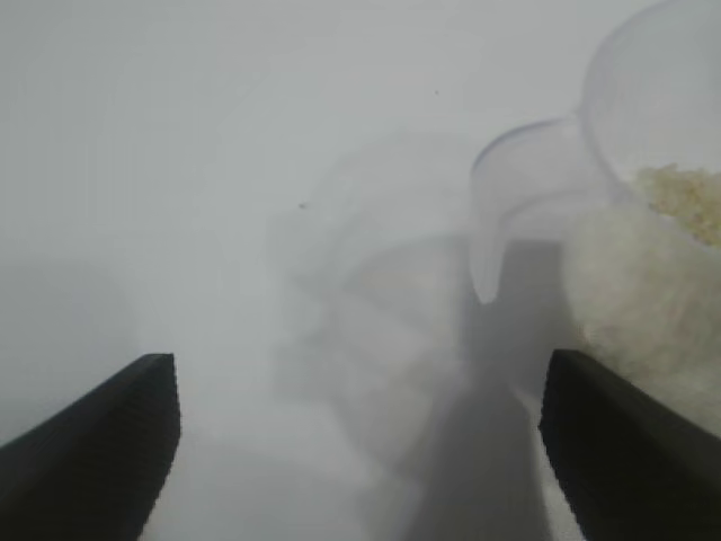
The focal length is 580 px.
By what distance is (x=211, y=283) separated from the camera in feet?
0.637

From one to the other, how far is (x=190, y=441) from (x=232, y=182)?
3.88 inches

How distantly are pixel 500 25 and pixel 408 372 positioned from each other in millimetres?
165

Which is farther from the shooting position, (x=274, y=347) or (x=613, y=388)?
(x=274, y=347)

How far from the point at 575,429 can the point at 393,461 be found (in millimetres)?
57

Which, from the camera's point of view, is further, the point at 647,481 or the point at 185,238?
the point at 185,238

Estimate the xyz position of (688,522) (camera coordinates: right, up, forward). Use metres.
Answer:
(0.041, -0.034, 0.074)

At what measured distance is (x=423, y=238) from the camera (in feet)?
0.628

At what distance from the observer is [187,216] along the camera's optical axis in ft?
0.702

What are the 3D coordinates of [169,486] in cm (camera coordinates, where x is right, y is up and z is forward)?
(-5.3, -6.1, 15.6)

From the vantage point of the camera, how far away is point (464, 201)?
19.8cm

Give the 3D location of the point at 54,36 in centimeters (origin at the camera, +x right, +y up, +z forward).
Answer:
(-16.2, 11.4, 30.4)

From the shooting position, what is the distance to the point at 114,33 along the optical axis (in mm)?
297

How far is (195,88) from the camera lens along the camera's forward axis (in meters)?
0.259

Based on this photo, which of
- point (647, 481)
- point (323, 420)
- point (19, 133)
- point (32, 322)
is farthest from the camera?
point (19, 133)

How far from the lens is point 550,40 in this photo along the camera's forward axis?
0.789 feet

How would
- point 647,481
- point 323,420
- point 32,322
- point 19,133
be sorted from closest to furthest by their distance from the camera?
point 647,481 < point 323,420 < point 32,322 < point 19,133

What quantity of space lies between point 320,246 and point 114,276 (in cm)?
7.3

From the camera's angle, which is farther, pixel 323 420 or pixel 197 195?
pixel 197 195

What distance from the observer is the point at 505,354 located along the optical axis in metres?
0.164

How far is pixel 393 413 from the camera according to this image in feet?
0.520

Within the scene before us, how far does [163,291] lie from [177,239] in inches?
0.86

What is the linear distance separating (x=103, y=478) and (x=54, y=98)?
23.3cm
